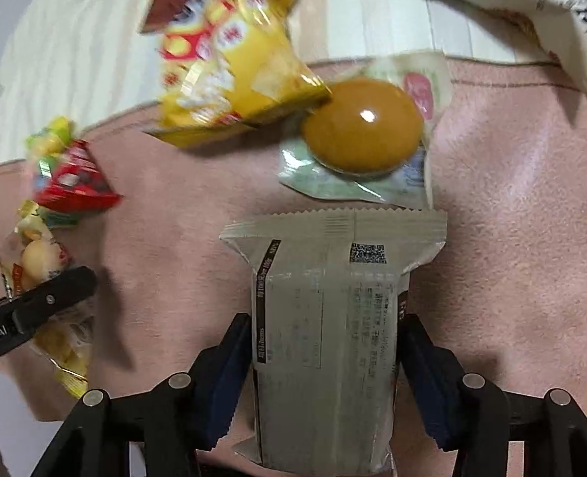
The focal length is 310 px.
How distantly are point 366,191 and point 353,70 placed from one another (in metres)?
0.069

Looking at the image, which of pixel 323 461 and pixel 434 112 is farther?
pixel 434 112

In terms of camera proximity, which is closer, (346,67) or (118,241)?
(346,67)

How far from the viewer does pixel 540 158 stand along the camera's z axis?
0.418ft

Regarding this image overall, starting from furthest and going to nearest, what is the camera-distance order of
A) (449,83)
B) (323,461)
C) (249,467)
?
(249,467)
(449,83)
(323,461)

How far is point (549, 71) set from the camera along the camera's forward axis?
0.378 ft

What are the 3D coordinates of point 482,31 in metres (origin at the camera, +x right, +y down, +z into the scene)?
(0.104, -0.120, 0.124)

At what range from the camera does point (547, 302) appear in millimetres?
135

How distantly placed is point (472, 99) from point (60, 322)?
28.7 cm

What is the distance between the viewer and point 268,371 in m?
0.093

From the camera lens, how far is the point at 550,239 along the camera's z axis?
13.0 cm

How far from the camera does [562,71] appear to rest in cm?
11.1

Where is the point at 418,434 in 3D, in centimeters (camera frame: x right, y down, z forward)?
(7.5, 12.2, 15.3)

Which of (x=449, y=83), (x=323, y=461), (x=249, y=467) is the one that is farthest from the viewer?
(x=249, y=467)

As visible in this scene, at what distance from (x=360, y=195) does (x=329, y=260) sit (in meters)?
0.068

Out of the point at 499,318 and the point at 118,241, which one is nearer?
the point at 499,318

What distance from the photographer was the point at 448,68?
13.8cm

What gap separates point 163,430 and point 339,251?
0.074 metres

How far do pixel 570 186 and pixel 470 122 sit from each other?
0.237 feet

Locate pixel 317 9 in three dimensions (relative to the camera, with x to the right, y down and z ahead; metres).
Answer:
(0.011, -0.143, 0.156)

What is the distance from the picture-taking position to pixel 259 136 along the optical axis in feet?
0.568

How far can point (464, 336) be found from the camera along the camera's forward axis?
0.145m

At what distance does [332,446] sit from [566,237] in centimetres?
16.4
